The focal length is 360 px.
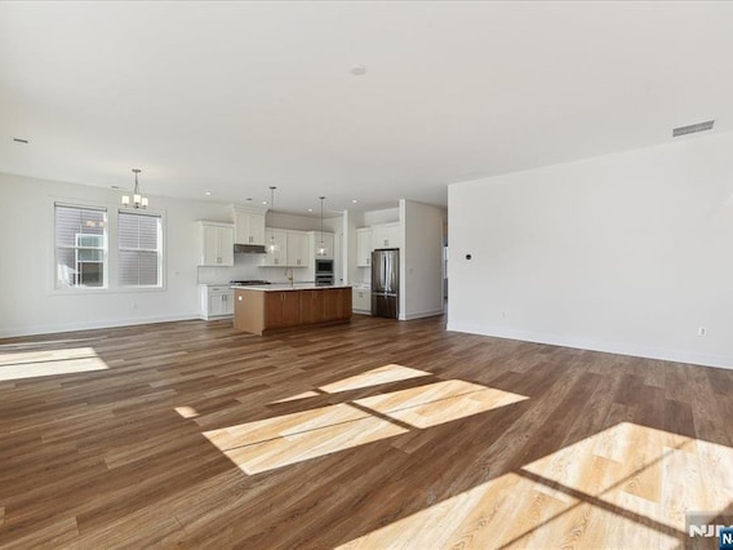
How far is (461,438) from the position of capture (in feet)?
8.94

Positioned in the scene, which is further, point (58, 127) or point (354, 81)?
point (58, 127)

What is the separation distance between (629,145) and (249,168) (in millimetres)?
5552

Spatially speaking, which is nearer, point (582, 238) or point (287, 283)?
point (582, 238)

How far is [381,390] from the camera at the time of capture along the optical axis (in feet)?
12.2

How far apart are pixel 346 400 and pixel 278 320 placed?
394 centimetres

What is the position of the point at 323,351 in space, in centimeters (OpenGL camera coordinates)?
(-66, -115, -544)

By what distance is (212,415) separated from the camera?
121 inches

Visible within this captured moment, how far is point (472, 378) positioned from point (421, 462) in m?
1.95

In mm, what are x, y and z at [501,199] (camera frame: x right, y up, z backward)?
(2406, 1356, -6600)

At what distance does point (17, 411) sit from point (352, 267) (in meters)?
7.74

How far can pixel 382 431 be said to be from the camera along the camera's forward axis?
2813 millimetres

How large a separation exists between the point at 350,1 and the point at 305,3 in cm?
29

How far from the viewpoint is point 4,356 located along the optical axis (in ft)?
15.9

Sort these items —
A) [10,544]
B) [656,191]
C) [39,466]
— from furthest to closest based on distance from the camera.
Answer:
[656,191] → [39,466] → [10,544]

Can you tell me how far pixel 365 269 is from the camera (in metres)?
10.5

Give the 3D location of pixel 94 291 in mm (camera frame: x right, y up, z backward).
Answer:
(-5513, -325, -7178)

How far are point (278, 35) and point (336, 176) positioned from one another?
3.90 meters

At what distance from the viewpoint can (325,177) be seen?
656 centimetres

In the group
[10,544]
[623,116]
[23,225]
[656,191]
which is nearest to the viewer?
[10,544]

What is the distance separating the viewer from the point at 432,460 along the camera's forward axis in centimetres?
242

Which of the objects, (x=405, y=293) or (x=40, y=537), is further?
(x=405, y=293)

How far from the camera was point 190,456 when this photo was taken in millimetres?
2409
